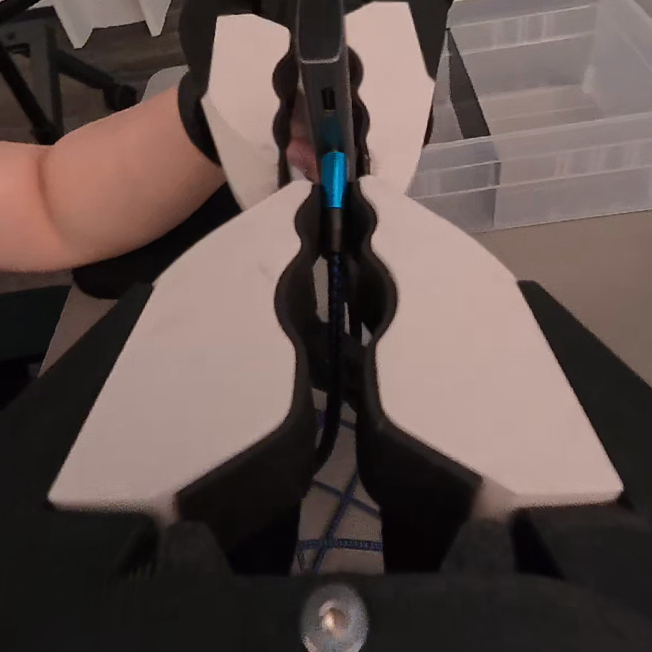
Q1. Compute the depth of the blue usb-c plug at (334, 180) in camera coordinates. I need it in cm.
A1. ~12.4 cm

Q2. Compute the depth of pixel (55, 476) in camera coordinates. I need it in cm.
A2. ~7.2 cm

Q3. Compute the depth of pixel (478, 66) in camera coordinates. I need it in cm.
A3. ~52.0 cm

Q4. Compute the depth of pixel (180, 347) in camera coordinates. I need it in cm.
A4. ~8.6 cm

